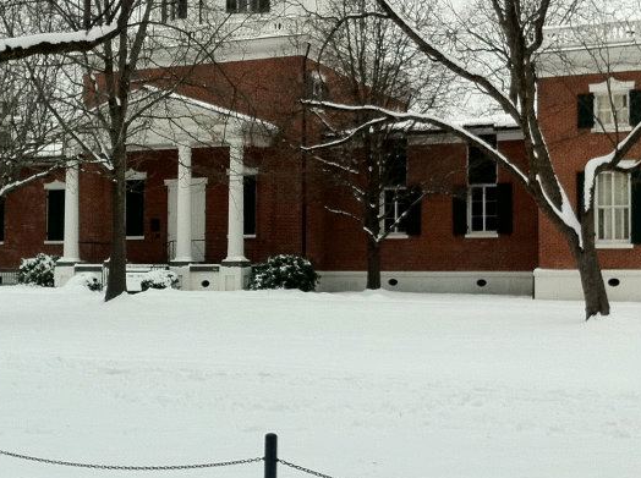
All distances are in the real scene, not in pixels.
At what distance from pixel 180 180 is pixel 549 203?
42.5 feet

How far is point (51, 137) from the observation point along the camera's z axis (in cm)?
2235

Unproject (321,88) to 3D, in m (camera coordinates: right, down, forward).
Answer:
(0.01, -4.61, 28.36)

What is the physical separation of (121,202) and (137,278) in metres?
5.85

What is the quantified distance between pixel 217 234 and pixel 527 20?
15612mm

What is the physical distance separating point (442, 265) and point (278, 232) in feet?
18.6

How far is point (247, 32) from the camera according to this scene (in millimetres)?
30802

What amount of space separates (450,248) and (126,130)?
13422 mm

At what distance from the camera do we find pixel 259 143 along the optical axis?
95.1 ft

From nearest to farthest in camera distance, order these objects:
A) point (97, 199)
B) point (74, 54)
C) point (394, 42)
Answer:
point (74, 54)
point (394, 42)
point (97, 199)

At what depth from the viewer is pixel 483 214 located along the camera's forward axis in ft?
102

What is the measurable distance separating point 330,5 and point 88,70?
1106 centimetres

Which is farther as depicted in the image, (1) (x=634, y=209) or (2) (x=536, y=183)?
(1) (x=634, y=209)

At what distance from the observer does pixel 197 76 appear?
30.6m

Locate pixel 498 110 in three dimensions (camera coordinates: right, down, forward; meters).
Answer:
(6.15, -4.46, 32.41)

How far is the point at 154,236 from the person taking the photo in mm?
32879

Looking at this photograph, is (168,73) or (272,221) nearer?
(168,73)

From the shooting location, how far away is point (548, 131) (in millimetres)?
28865

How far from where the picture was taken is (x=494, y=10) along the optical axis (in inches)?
808

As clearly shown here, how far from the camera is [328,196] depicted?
32.3 m

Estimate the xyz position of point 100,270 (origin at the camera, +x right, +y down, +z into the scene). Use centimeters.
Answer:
(-706, 102, 2956)

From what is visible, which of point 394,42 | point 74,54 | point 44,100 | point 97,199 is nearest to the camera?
point 44,100

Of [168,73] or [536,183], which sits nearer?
[536,183]
